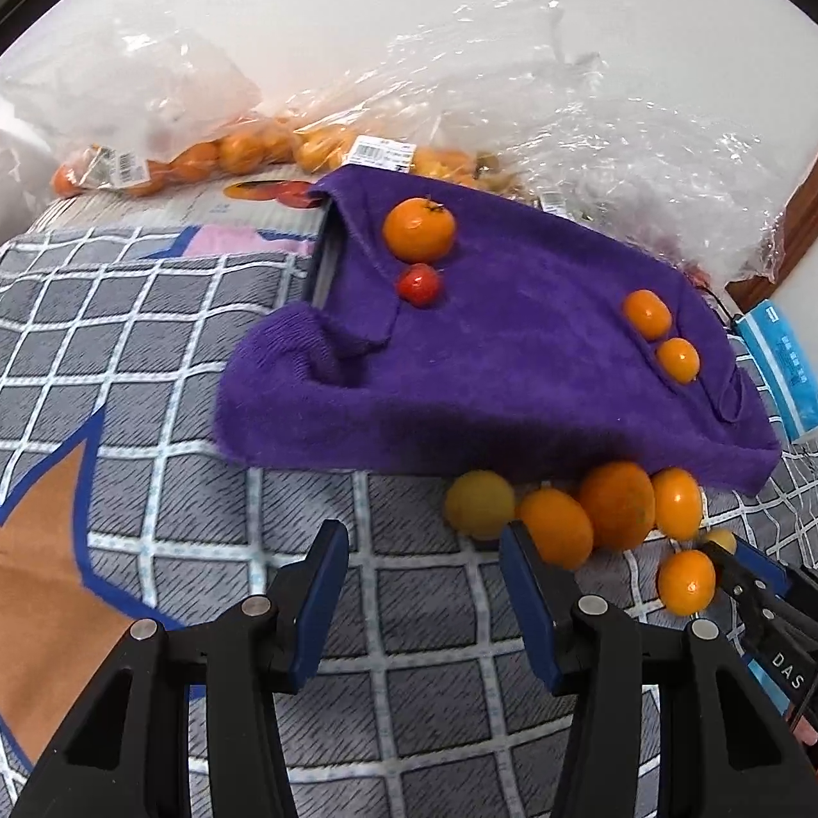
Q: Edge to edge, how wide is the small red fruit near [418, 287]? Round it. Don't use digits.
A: two centimetres
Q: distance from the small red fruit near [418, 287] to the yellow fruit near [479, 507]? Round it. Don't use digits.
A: twelve centimetres
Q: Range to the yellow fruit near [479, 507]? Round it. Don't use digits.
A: fourteen centimetres
